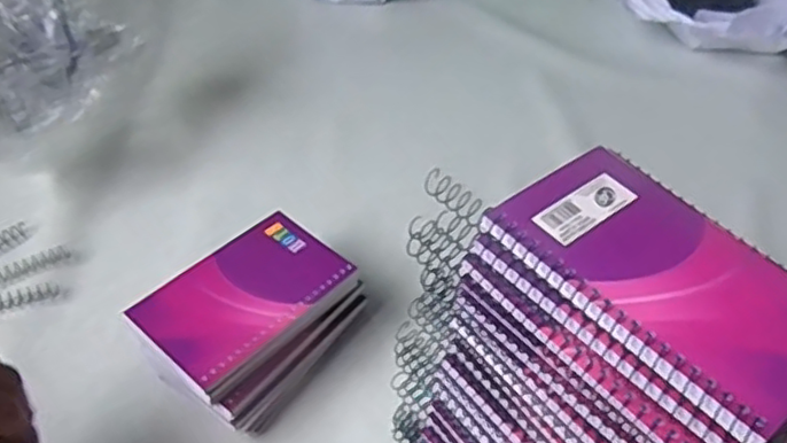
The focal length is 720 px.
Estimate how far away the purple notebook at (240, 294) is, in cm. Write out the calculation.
Endpoints: (163, 357), (315, 236)
Actual span ≈ 12.6 cm
Apparent span = √((315 − 163)² + (357 − 236)²) = 194 px
Distance from the camera = focal length × actual span / apparent span = 720 × 12.6 / 194 = 46.8 cm
